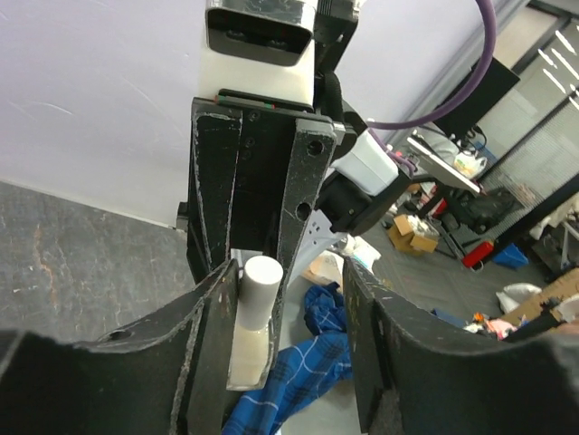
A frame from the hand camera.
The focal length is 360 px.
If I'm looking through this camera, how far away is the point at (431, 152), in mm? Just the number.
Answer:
1046
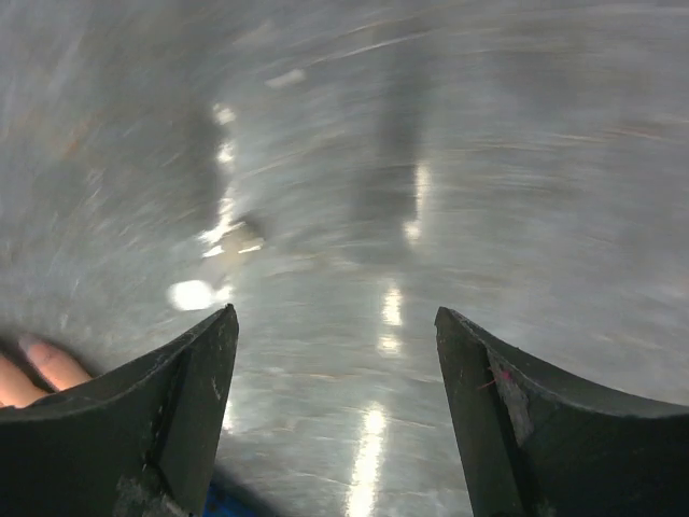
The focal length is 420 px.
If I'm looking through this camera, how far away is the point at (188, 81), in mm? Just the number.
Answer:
226
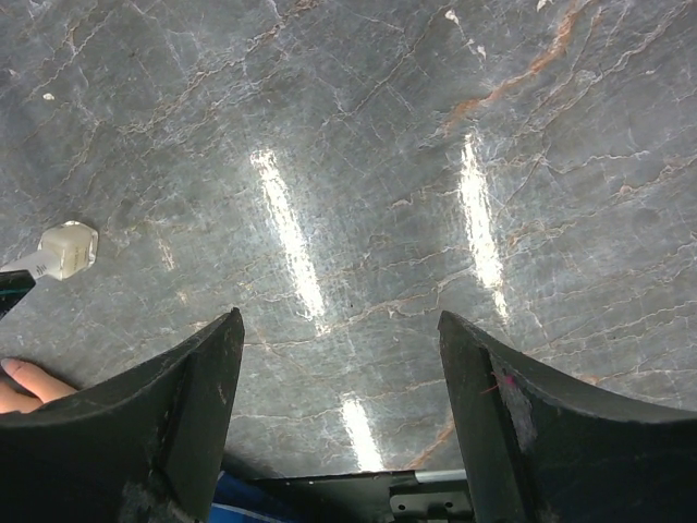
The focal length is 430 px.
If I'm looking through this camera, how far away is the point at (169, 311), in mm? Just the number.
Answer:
338
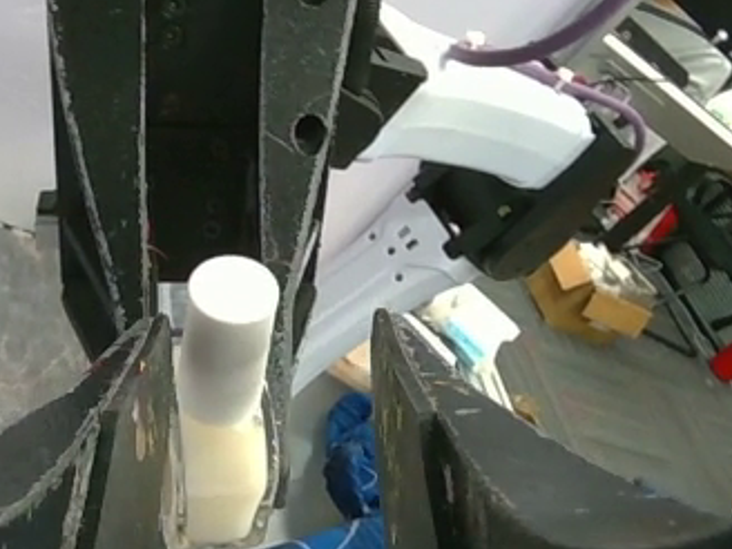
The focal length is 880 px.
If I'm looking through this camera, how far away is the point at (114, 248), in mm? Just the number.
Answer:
187
